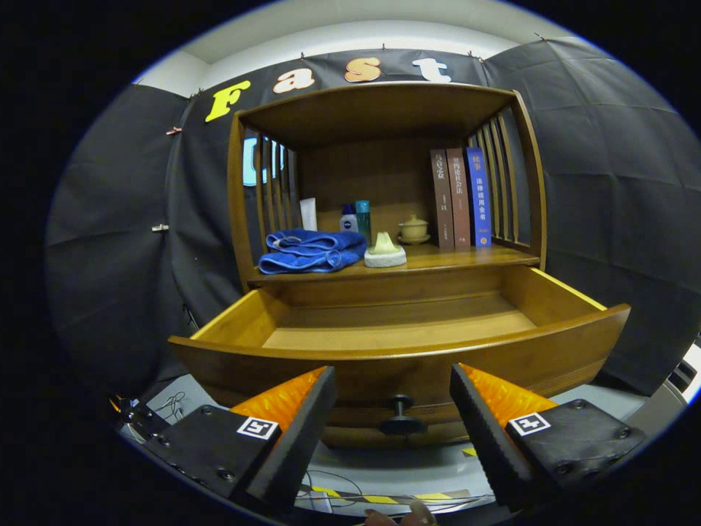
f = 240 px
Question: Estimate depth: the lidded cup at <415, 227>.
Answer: Along the camera's viewing axis, the lidded cup at <415, 227> is 58.5 cm out.

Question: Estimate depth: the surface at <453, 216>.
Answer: Along the camera's viewing axis, the surface at <453, 216> is 50.3 cm out.

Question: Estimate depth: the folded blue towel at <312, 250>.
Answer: Along the camera's viewing axis, the folded blue towel at <312, 250> is 43.5 cm out.

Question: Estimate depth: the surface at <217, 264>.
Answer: Along the camera's viewing axis, the surface at <217, 264> is 117.0 cm out.

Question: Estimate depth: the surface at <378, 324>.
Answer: Along the camera's viewing axis, the surface at <378, 324> is 41.6 cm out.

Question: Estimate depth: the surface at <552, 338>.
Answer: Along the camera's viewing axis, the surface at <552, 338> is 12.9 cm out.

